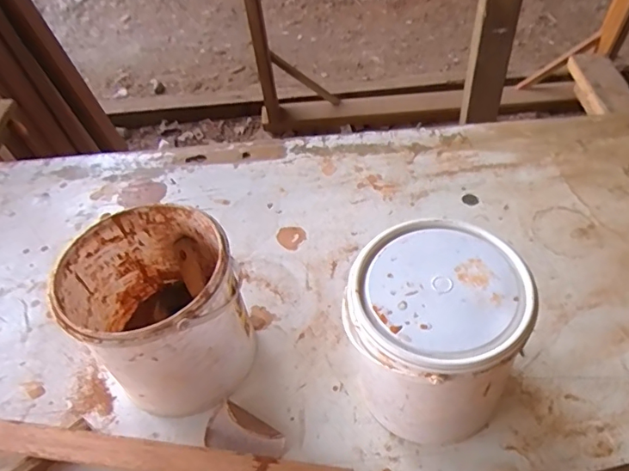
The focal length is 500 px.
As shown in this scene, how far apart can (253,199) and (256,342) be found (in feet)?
0.903

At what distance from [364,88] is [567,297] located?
196.2 centimetres

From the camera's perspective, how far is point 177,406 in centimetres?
60.9

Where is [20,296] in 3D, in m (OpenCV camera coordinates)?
(-0.427, 0.090, 0.766)

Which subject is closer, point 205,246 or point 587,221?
point 205,246

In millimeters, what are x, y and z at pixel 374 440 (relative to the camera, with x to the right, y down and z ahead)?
(71, 239, 582)

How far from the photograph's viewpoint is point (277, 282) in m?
0.746

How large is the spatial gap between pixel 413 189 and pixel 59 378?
58.7 cm

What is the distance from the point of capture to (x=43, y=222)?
0.874m

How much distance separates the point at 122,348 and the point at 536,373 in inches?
18.92

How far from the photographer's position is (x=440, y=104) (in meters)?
2.189

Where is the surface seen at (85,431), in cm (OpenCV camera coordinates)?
(-26.6, 22.9, 60.8)

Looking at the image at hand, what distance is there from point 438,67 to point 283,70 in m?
0.799

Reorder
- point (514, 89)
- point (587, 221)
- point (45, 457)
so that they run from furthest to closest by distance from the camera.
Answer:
point (514, 89) > point (587, 221) > point (45, 457)

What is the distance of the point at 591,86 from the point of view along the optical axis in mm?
1056

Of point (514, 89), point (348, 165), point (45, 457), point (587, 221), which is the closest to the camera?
point (45, 457)

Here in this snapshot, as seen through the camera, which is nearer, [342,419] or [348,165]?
[342,419]

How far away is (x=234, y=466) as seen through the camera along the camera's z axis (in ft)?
1.856

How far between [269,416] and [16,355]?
0.363 meters

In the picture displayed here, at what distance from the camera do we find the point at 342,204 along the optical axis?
2.744ft

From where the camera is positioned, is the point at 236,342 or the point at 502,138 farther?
the point at 502,138

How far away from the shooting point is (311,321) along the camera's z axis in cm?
69.5

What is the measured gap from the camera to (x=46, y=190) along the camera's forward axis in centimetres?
92.0
